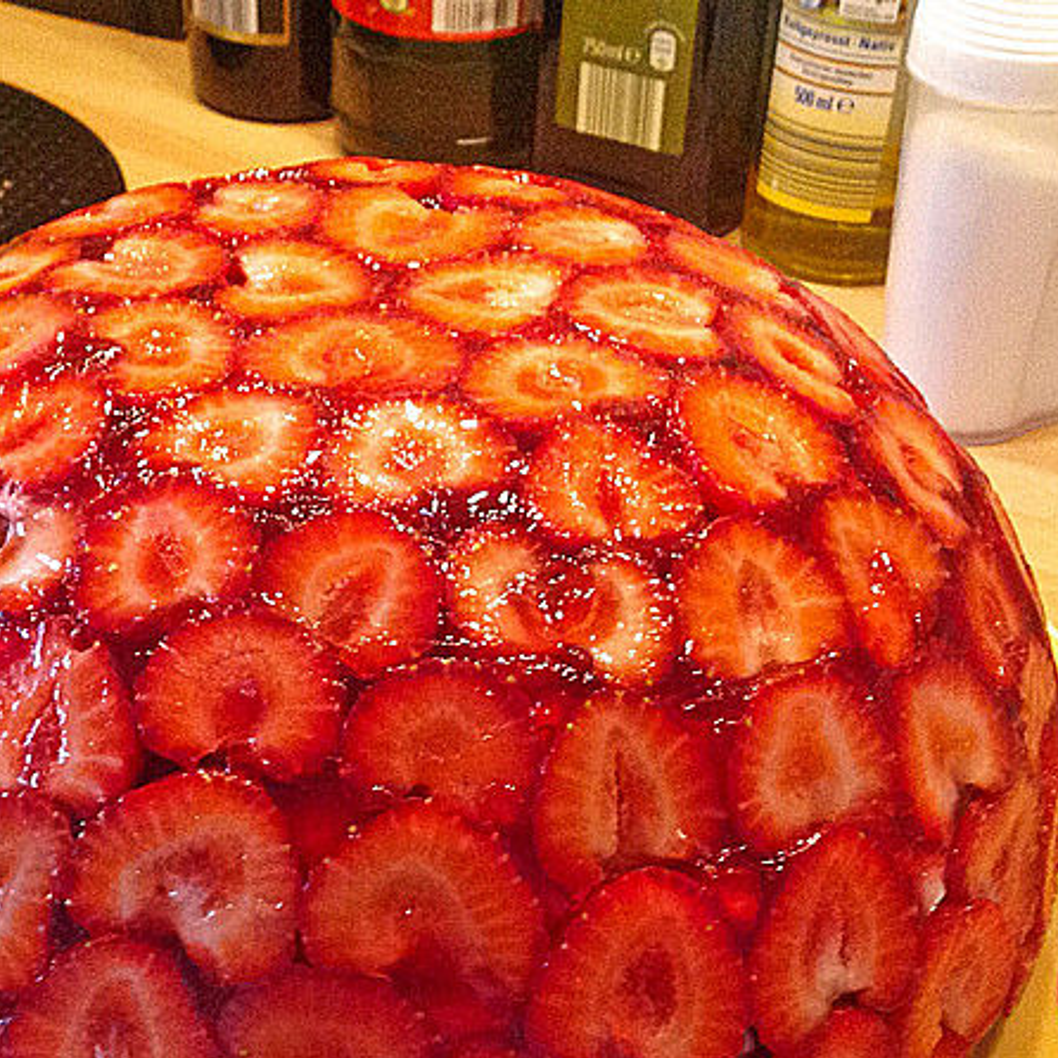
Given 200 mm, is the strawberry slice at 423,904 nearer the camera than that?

no

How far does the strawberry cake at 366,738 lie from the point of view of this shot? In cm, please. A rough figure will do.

About 50 cm from the camera.

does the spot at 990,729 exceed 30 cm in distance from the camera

yes

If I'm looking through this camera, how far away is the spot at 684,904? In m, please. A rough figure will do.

Estimated at 0.51 m.

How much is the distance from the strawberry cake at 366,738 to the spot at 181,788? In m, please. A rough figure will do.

The distance is about 0.03 m.

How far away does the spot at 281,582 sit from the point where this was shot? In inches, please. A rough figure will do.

It's 20 in away.

